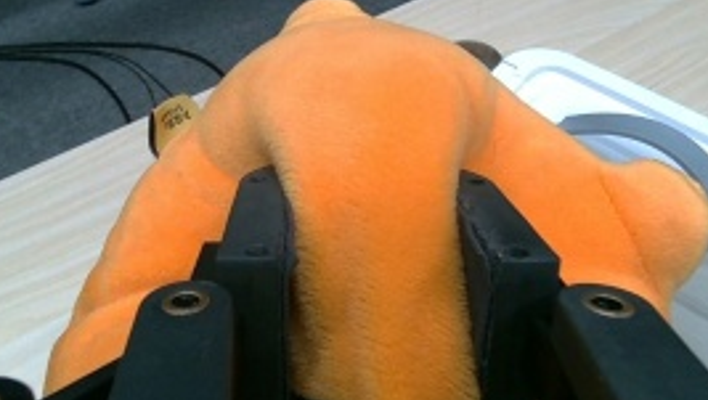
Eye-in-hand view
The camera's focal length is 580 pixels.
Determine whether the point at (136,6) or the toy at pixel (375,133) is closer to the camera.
The toy at pixel (375,133).

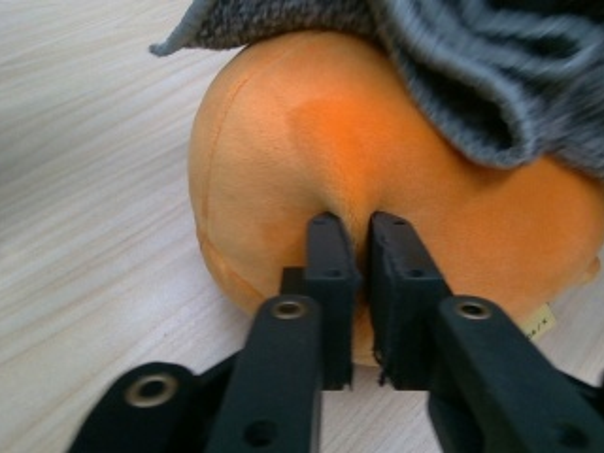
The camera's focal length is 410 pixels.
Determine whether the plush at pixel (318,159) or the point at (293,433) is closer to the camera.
The point at (293,433).

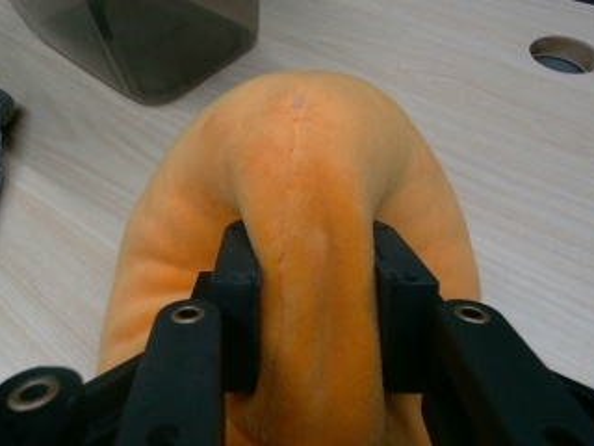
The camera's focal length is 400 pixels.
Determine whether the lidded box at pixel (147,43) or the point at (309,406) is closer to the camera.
The point at (309,406).

